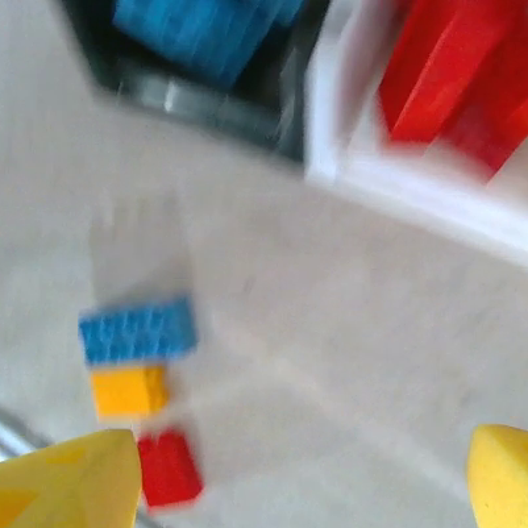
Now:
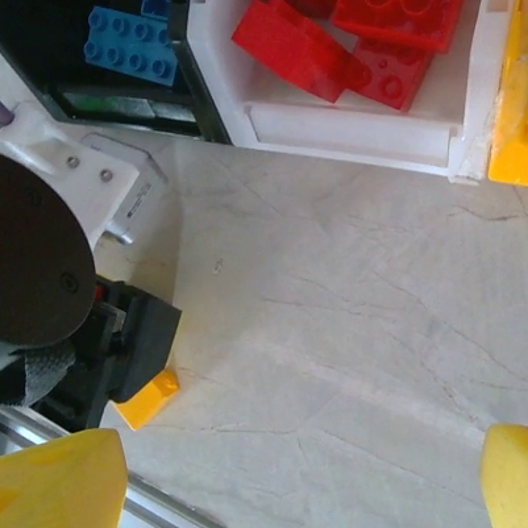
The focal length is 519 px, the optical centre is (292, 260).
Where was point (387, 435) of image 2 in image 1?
[396, 491]
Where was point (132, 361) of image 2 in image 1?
moved
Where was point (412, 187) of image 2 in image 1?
[480, 255]
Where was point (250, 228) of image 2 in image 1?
[294, 257]
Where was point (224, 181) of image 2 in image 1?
[274, 200]
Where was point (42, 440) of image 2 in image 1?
[1, 427]
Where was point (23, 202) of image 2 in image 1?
moved
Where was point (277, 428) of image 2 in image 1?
[278, 464]
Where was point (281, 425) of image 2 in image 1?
[283, 462]
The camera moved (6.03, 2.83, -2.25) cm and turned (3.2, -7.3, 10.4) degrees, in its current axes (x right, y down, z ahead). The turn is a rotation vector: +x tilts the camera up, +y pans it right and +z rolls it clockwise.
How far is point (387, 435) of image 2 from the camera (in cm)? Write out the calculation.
Match in image 1: (396, 491)
Lens distortion: small
Corrected for the turn = (396, 491) rotated by (-3.2, 7.3, -10.4) degrees = (517, 506)
Parallax in x = 517 - 387 = 130 px
Pixels from centre = 517 - 292 = 225 px
Depth = (focal length × move right - pixels from centre × move ahead) / parallax = (519 × 6.03 - 225 × (-2.25)) / 130 = (3129.57 - (-506.25)) / 130 = 3635.82 / 130 = 28.0 cm
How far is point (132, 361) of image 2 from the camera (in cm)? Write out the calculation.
Match in image 1: it moved, so can't triangulate
Depth ≈ 25.5 cm
